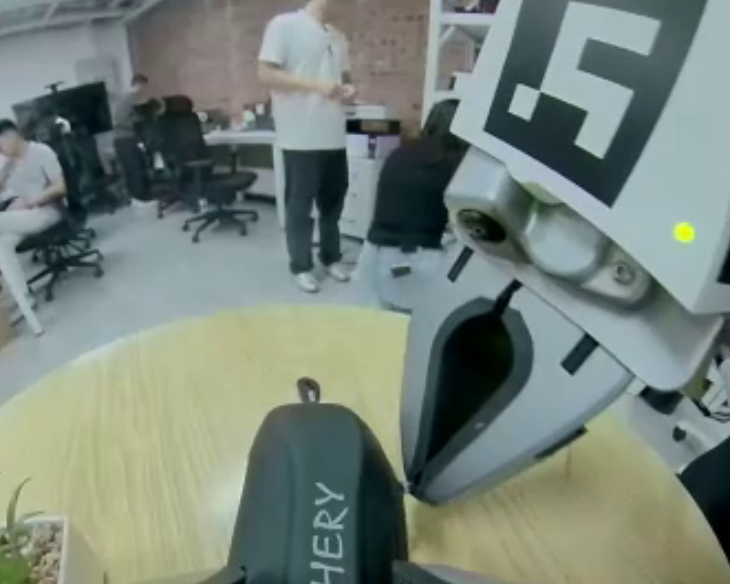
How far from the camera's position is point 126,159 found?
322.2 centimetres

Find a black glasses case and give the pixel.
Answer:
(318, 582)

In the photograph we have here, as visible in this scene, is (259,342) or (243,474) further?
(259,342)

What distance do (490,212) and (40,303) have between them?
9.492 feet

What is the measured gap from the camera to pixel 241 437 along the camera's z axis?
0.18 meters

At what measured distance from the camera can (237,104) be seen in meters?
3.46

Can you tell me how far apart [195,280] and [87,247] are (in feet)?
4.90

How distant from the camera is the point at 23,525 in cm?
7.3

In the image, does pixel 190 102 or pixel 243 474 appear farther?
pixel 190 102

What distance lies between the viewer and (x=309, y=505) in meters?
0.10

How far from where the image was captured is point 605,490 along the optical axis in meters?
0.17

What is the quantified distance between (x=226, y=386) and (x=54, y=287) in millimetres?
2896

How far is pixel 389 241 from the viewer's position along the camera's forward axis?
4.226 feet

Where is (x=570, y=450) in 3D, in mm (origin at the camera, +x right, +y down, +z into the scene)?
(148, 100, 199)

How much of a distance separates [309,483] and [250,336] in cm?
19.0

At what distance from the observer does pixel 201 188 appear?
263.6cm

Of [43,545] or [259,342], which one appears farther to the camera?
[259,342]

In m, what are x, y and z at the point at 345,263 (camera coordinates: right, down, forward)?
(-0.133, -0.197, 2.327)
